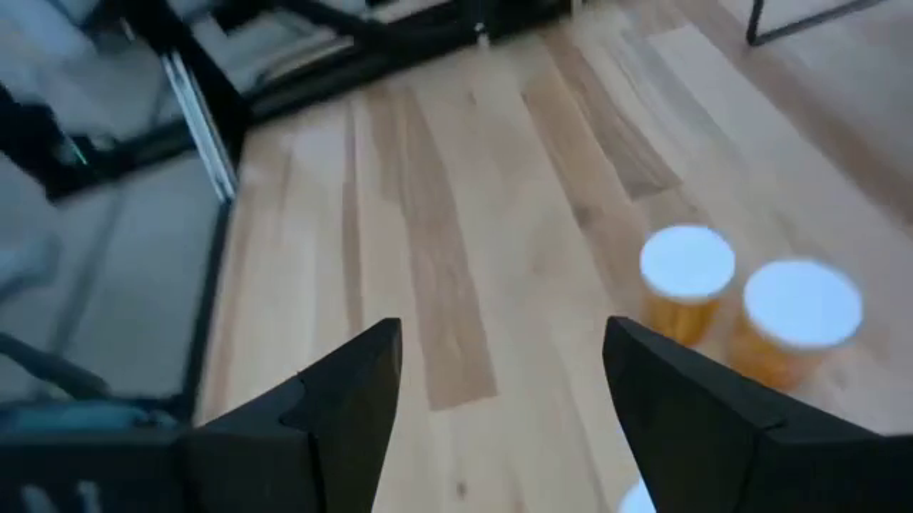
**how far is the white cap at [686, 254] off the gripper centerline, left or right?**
Best guess: 106 millimetres right.

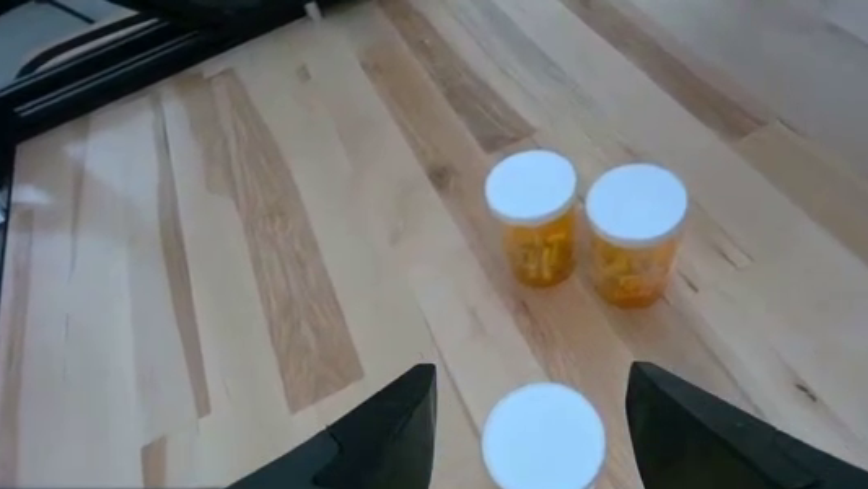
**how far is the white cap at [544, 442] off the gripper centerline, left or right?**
Best guess: 11 millimetres right.

